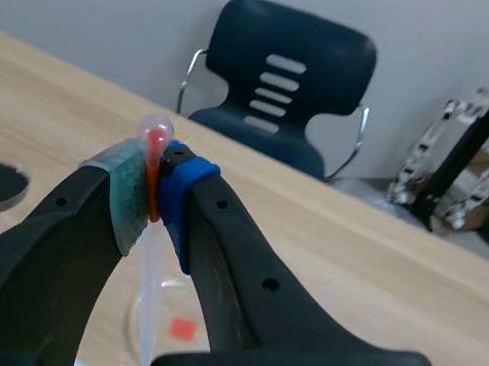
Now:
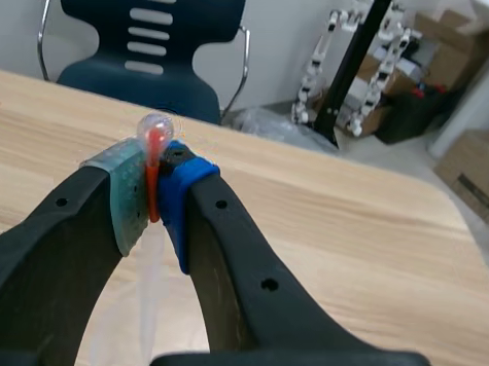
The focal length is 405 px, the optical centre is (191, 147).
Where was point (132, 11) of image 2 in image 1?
[262, 75]
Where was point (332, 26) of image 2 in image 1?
[447, 114]
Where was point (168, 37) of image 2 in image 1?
[290, 101]
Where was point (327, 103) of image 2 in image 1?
[429, 189]
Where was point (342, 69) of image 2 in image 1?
[451, 158]
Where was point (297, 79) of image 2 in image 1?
[400, 159]
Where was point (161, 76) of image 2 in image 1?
[274, 134]
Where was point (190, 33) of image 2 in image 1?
[311, 101]
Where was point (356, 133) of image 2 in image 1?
[456, 225]
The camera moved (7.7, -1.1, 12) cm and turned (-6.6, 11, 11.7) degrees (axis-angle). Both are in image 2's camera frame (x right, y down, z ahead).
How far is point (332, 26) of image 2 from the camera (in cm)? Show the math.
Match in image 1: (447, 114)
Lens distortion: small
Without the rotation = (447, 114) rotated by (6.6, -11, -11.7) degrees = (338, 31)
Disparity in x = 338 - 332 = 6 px, too small to triangulate
Estimated depth: about 155.8 cm
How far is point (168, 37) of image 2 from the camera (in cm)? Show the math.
Match in image 1: (290, 101)
Lens distortion: small
Without the rotation = (290, 101) rotated by (6.6, -11, -11.7) degrees = (196, 44)
Disparity in x = 196 - 168 = 28 px
Pixels from centre = 196 - 191 = 5 px
Depth = (focal length * move right - pixels from centre * move ahead) / disparity = (405 * 7.7 - 5 * 12) / 28 = (3118.5 - 60) / 28 = 3058.5 / 28 = 109.2 cm
